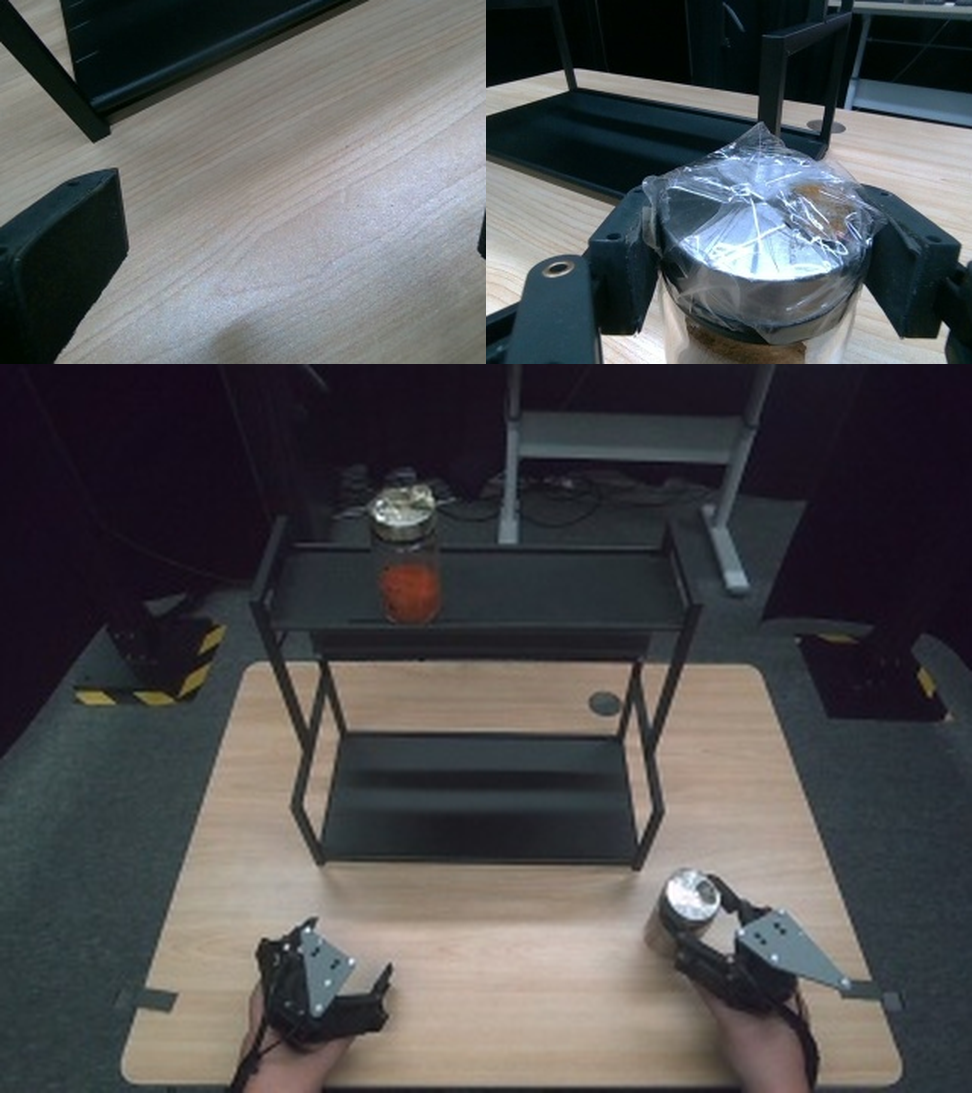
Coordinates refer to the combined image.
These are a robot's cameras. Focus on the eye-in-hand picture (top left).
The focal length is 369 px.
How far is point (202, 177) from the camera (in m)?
0.188
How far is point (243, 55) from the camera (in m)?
0.232
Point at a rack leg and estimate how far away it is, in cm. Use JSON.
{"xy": [33, 66], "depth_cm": 17.7}
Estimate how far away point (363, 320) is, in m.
0.133
